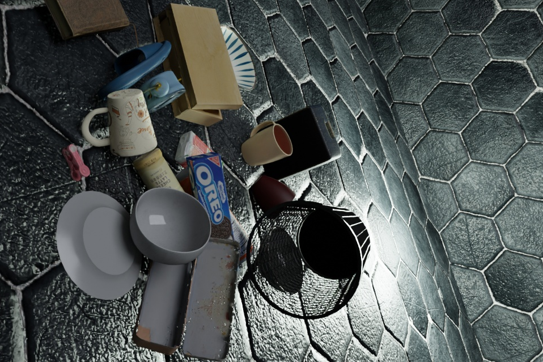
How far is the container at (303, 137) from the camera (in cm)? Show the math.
Edge pixels: (263, 167), (336, 140)
True size across the view ≈ 19.7 cm
Size in pixels = √((336 − 263)² + (167 − 140)²) = 78 px
Focal length ≈ 520 px
Distance = focal length × true size / size in pixels = 520 × 19.7 / 78 = 131.3 cm
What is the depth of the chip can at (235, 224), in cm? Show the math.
Edge pixels: (178, 171), (245, 262)
True size across the view ≈ 22.3 cm
Size in pixels = √((245 − 178)² + (262 − 171)²) = 113 px
Distance = focal length × true size / size in pixels = 520 × 22.3 / 113 = 102.6 cm
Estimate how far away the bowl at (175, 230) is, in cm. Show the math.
Edge pixels: (129, 225), (210, 225)
True size across the view ≈ 13.3 cm
Size in pixels = 210 − 129 = 81 px
Distance = focal length × true size / size in pixels = 520 × 13.3 / 81 = 85.4 cm
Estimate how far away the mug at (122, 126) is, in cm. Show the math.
Edge pixels: (80, 127), (153, 127)
True size across the view ≈ 12.2 cm
Size in pixels = 153 − 80 = 73 px
Distance = focal length × true size / size in pixels = 520 × 12.2 / 73 = 86.9 cm
